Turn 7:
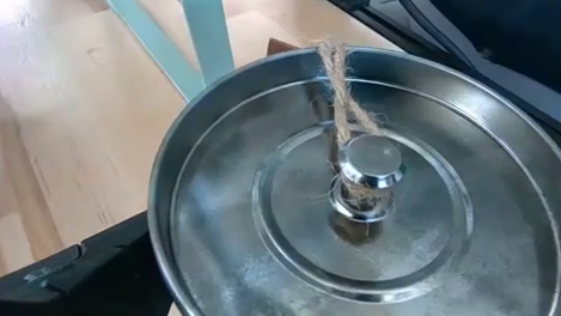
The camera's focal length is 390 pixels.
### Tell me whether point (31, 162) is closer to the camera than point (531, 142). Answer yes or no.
No

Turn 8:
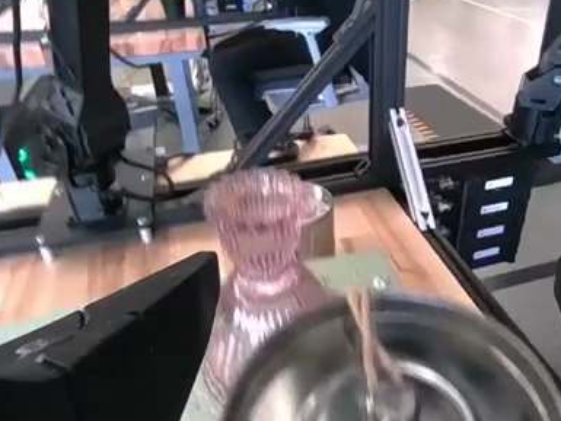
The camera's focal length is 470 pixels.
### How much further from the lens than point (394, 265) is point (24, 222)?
About 14.2 cm

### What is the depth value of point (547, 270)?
About 167.2 cm

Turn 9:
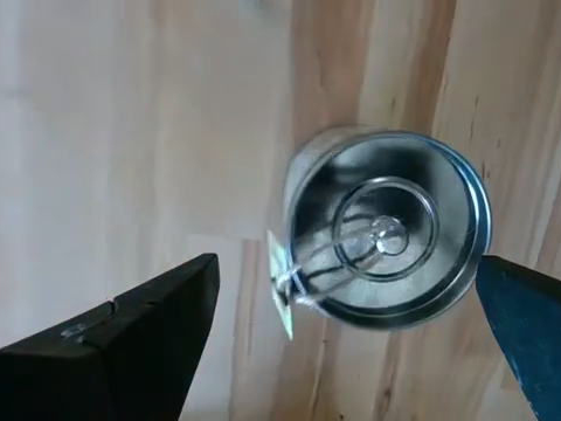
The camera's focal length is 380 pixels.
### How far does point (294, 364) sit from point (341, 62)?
About 18.4 cm

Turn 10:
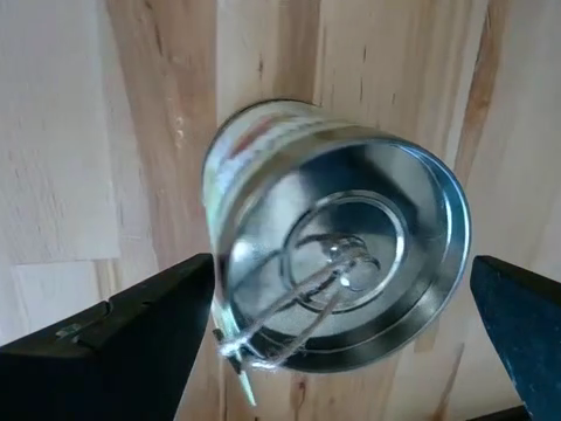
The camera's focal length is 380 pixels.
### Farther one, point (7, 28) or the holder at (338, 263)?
Point (7, 28)

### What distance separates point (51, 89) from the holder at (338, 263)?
About 12.8 cm

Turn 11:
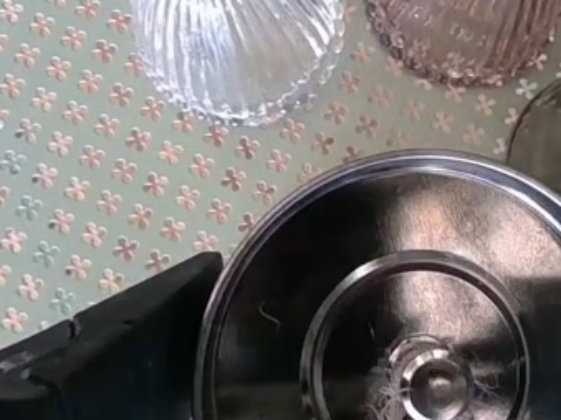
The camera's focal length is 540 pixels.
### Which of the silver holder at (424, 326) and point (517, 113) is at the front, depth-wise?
The silver holder at (424, 326)

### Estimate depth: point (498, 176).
About 8.1 cm

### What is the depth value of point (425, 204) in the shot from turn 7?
About 8.7 cm

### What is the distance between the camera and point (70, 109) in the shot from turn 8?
About 50.1 cm

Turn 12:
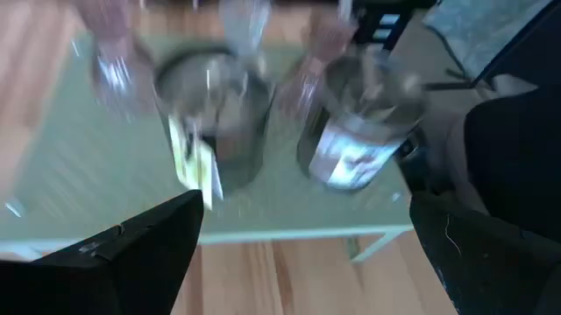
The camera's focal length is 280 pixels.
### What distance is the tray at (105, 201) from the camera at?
About 20.6 cm

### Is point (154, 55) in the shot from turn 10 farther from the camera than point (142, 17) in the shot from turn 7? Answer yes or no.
No

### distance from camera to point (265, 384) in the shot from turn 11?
About 8.8 cm

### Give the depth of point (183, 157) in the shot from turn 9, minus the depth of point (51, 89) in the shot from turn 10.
6.6 cm

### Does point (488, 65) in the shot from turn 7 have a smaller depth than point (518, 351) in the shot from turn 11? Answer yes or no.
No

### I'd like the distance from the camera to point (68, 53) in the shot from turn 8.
About 48.1 cm

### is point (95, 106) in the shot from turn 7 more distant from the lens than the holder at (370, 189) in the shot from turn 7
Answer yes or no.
Yes

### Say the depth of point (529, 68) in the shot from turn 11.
About 17.2 cm

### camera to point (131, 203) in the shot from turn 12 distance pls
About 20.8 cm

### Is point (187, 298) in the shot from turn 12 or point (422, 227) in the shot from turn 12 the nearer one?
Point (422, 227) in the shot from turn 12

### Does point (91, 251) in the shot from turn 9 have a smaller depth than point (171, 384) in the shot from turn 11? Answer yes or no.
No

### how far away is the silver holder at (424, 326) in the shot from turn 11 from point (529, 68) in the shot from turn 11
About 12.6 cm

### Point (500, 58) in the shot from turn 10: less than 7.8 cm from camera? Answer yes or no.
No

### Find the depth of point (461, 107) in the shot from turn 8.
About 282.7 cm

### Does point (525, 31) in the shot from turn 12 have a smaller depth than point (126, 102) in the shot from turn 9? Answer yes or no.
No

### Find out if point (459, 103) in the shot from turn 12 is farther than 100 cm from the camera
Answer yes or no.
Yes

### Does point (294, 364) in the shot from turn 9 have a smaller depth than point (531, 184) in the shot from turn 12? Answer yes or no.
Yes

